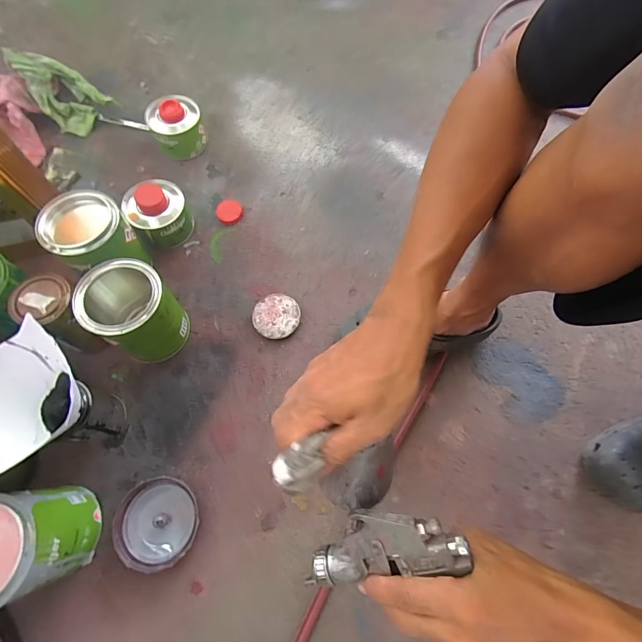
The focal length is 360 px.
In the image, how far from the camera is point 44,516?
0.396 m

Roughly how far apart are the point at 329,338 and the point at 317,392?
1.063 feet

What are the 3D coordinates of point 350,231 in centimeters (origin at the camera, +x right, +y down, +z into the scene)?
(5.5, -16.7, 66.6)

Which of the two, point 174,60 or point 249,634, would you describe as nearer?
point 249,634

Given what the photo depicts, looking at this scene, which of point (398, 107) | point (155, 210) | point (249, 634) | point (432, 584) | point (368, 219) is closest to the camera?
point (432, 584)

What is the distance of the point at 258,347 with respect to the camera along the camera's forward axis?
0.582 m

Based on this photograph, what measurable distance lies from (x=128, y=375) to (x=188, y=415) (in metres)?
0.120

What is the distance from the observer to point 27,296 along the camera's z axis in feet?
1.519

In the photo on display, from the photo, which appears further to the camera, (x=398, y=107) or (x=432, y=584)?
(x=398, y=107)

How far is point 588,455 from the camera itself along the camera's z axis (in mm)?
519

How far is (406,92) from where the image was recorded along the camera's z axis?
80.9 centimetres

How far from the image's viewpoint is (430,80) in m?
0.826

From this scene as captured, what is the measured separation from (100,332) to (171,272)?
0.203 meters

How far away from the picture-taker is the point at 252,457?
0.521 meters

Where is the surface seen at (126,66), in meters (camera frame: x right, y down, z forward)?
(-0.454, -0.595, 0.837)

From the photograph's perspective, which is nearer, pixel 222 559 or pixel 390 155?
pixel 222 559

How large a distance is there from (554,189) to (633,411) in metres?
0.531

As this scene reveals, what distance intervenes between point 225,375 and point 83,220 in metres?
0.330

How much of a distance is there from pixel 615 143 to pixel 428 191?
5.28 inches

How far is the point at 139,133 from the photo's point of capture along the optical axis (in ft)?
2.440

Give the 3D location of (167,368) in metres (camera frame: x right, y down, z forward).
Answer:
(-0.244, 0.075, 0.568)

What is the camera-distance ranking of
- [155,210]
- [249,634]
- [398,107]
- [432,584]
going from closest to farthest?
[432,584], [249,634], [155,210], [398,107]

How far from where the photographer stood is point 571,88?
251mm
